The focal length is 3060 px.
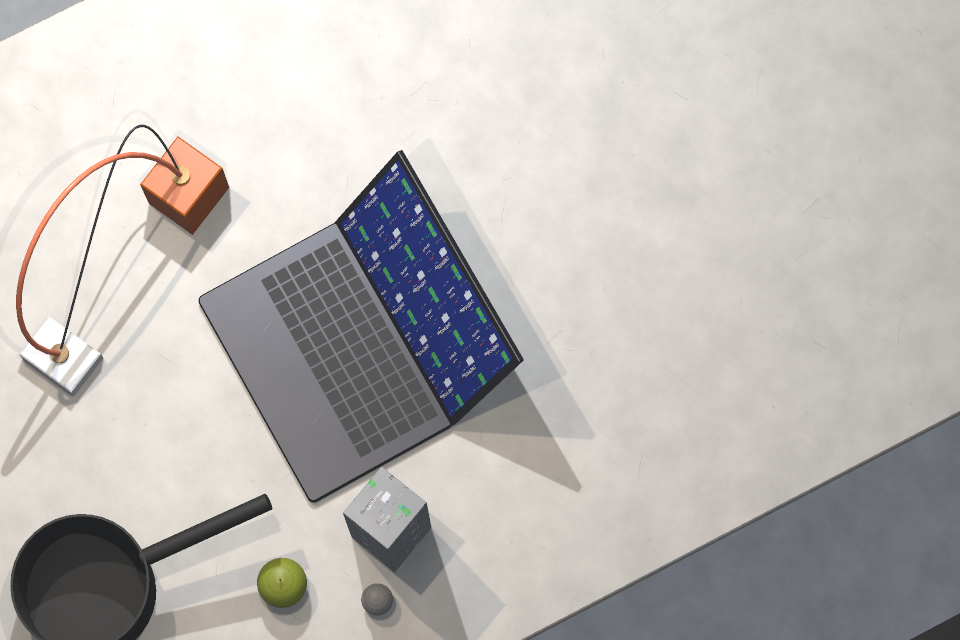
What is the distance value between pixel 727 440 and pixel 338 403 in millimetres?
493

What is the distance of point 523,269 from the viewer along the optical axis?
3.908 meters

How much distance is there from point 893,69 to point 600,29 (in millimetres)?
383

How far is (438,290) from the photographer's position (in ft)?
12.427

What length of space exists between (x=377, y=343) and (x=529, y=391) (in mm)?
202

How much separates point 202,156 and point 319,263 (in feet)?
0.670

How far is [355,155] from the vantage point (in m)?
3.944

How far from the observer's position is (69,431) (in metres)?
3.869

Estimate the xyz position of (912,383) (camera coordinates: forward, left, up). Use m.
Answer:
(3.868, -0.547, -0.080)

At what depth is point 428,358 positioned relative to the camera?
384.6cm

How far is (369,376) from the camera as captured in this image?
12.685ft

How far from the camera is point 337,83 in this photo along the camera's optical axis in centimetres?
396.6

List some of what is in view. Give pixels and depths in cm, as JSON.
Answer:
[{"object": "laptop", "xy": [363, 335], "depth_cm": 387.8}, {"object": "pot", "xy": [100, 574], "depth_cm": 382.4}]

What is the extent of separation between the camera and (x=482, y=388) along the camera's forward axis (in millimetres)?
3780

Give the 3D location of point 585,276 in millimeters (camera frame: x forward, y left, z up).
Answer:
(3904, -135, 56)
